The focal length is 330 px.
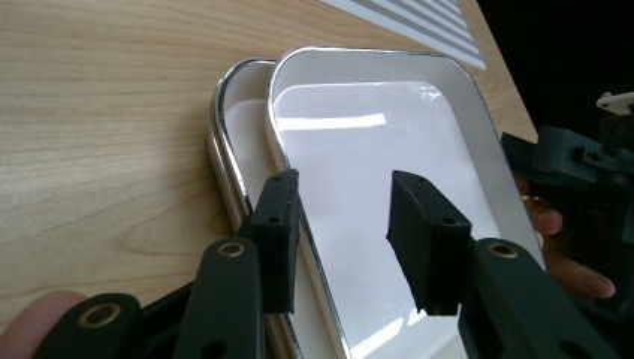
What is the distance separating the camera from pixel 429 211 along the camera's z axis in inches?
2.85

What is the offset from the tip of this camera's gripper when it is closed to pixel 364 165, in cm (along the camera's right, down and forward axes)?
(1.5, -1.5, 6.0)

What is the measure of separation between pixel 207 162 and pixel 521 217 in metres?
0.184

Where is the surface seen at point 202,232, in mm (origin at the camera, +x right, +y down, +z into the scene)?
(-40, 19, 115)

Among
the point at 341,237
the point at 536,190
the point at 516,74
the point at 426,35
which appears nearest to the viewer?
the point at 341,237

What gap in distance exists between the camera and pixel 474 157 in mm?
215

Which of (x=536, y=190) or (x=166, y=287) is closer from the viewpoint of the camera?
(x=166, y=287)

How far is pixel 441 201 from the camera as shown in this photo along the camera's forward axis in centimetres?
7.7

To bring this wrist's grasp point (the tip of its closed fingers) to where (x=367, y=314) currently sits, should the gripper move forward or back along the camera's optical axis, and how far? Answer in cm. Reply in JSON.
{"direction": "forward", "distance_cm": 2.5}

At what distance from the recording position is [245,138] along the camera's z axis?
0.400ft

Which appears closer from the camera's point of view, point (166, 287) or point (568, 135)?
point (166, 287)

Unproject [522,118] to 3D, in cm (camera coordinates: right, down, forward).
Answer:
(34.0, -10.1, 53.3)

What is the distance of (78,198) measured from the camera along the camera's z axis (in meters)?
0.093

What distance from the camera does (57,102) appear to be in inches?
3.83

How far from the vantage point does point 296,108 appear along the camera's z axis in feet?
0.509

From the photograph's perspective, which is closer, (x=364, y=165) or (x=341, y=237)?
(x=341, y=237)

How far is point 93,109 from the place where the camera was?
0.103 meters

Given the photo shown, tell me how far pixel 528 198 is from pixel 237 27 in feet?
0.776

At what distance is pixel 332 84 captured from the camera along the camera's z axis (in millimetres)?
173

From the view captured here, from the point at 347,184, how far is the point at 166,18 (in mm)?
108

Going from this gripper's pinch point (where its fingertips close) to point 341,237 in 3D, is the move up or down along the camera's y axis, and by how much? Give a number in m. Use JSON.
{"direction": "down", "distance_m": 0.018}

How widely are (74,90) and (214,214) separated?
0.059 meters

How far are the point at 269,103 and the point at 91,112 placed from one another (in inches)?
2.23

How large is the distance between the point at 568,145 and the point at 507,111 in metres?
0.353

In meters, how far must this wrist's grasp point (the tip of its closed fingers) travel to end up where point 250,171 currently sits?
0.035

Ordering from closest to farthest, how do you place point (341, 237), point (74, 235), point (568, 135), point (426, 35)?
point (74, 235) → point (341, 237) → point (568, 135) → point (426, 35)

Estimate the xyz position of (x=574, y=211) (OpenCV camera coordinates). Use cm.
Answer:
(17.8, 2.2, 22.3)
